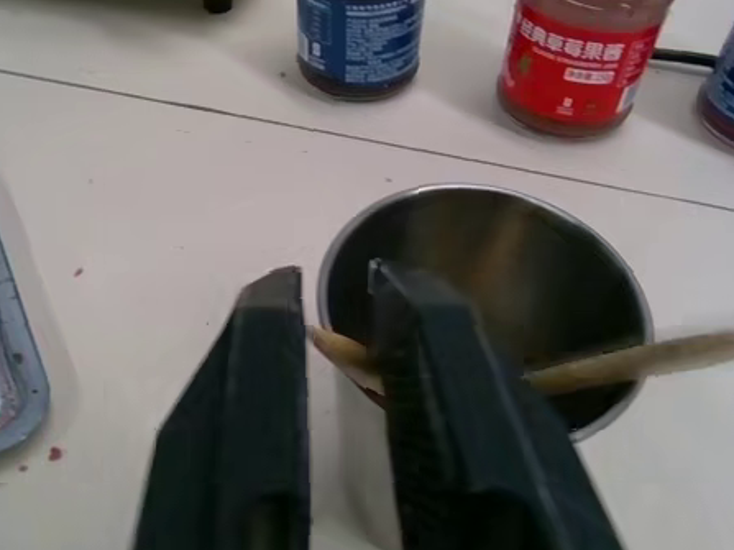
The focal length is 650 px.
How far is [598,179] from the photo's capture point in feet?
0.94

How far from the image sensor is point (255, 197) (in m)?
0.27

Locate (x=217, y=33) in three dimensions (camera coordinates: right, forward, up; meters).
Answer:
(-0.083, 0.347, 0.135)

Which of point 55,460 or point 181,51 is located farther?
point 181,51

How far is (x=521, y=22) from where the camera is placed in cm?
28.1

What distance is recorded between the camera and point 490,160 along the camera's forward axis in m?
0.29

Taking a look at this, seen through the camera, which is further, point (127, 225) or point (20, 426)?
point (127, 225)

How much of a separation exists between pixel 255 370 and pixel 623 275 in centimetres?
9.8

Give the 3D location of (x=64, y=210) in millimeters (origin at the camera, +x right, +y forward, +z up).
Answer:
(-124, 253, 26)

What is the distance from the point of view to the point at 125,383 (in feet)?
0.68

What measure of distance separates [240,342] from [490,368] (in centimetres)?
2.7

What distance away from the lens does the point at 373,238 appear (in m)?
0.15

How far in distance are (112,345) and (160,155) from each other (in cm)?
10.2

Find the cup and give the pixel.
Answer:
[541,283]

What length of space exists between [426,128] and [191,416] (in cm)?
25.7

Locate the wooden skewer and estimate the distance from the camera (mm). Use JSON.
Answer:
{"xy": [659, 353], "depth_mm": 117}

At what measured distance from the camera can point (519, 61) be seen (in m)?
0.29

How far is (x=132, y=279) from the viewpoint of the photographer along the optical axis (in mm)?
233
